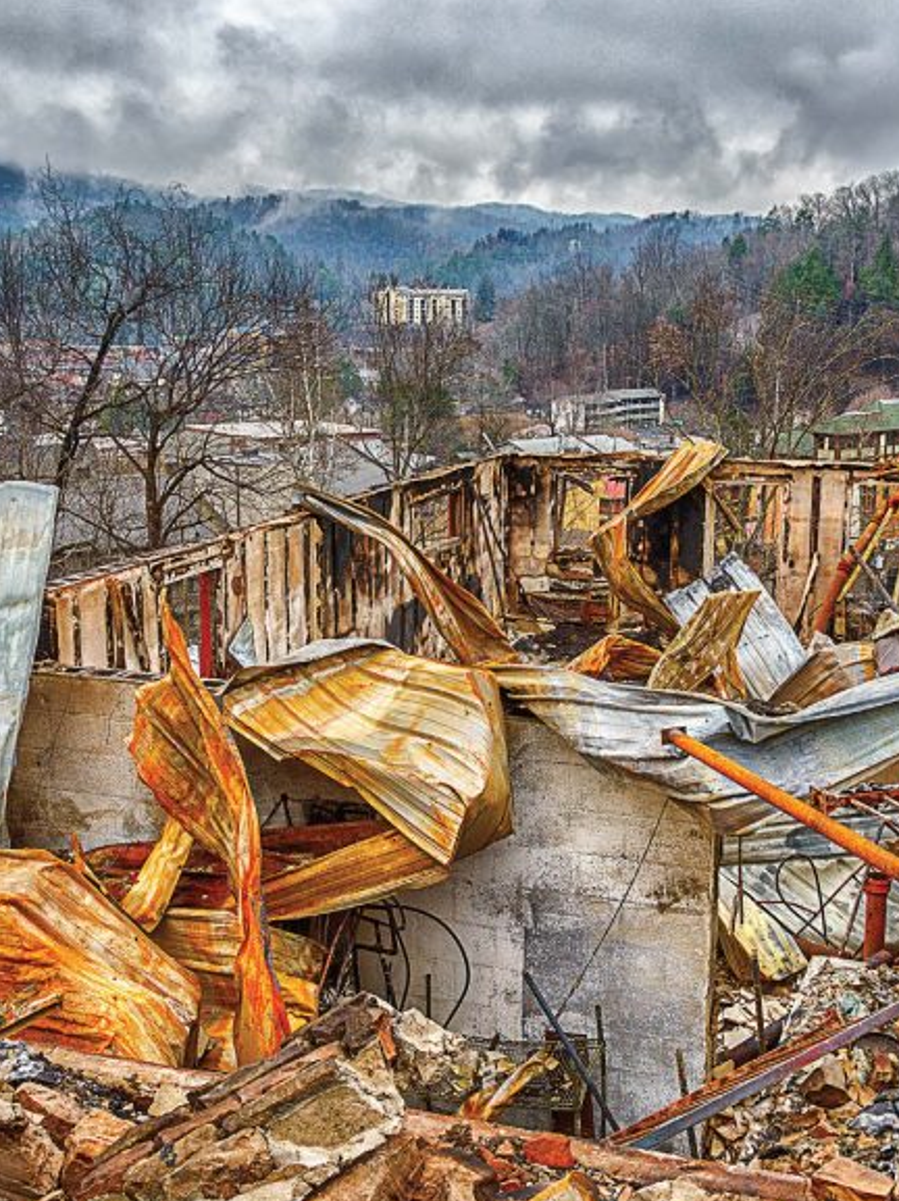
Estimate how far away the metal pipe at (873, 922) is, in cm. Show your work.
Opposite edges: (878, 872), (870, 962)
True size ≈ 35.1 cm
Apparent size = √((878 - 870)² + (962 - 872)²) = 90 px
Focal length ≈ 1230 px
Distance from the camera = focal length · true size / apparent size = 1230 · 35.1 / 90 = 479.7 cm
